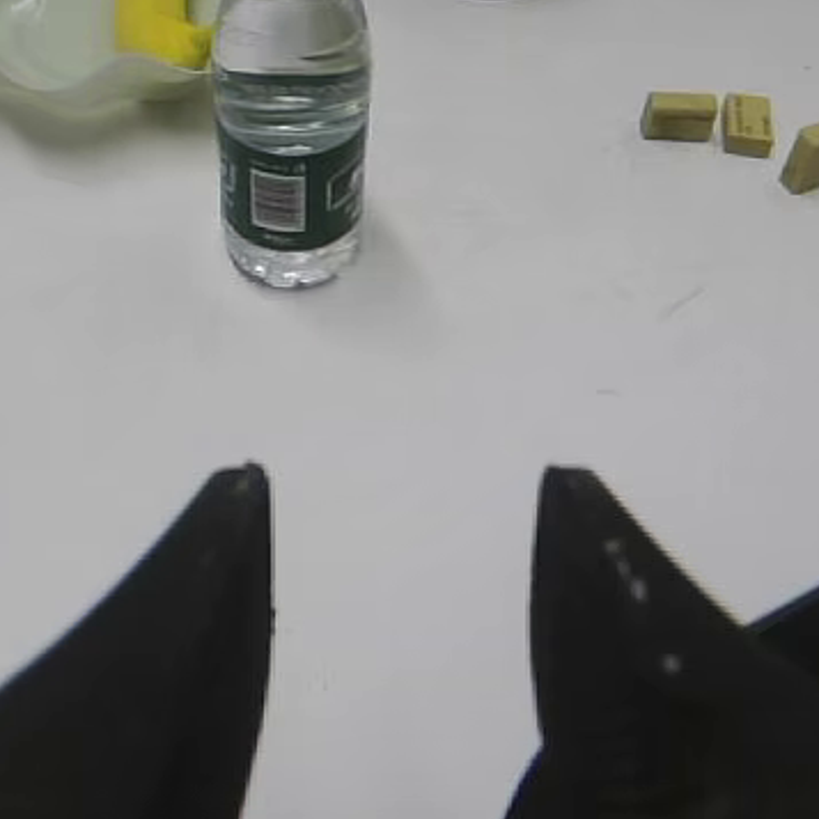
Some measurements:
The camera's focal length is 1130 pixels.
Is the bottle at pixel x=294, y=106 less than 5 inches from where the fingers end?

no

